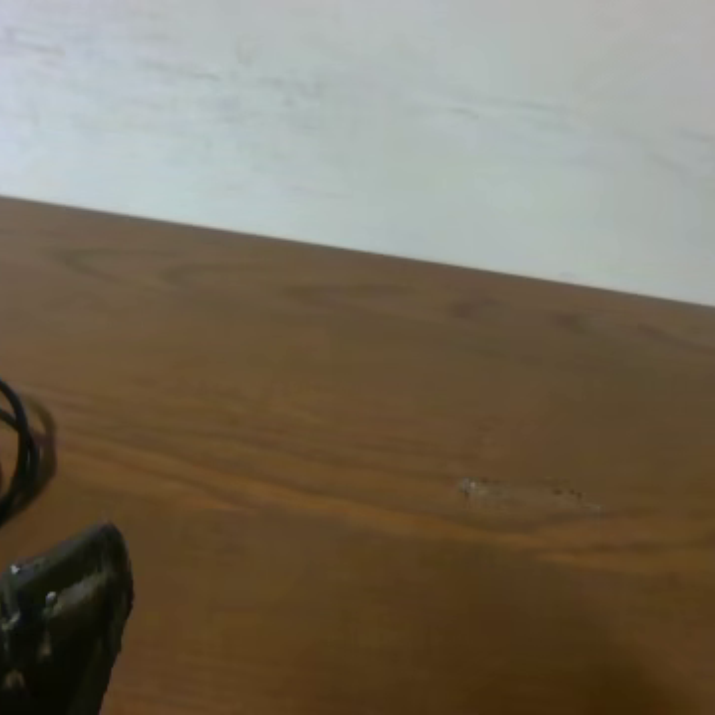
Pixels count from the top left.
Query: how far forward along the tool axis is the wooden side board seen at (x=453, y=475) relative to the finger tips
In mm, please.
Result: 235
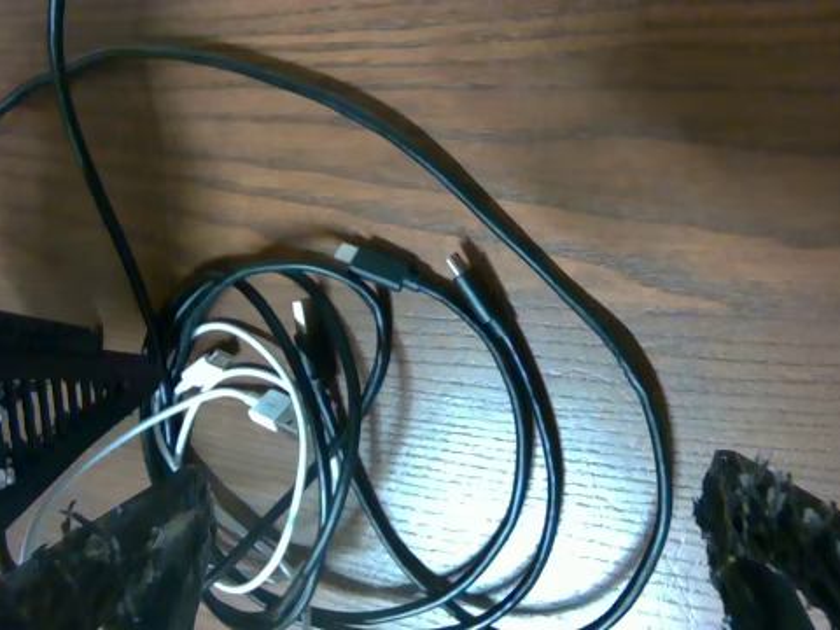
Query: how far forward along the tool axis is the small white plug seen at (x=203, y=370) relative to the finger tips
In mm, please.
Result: 133
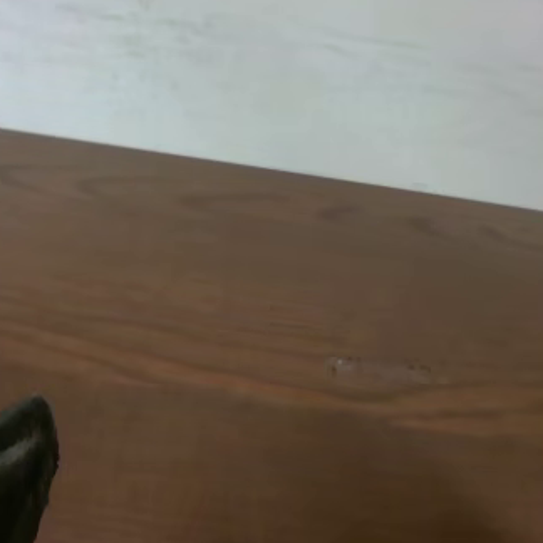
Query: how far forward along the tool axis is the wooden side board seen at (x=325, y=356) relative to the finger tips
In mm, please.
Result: 234
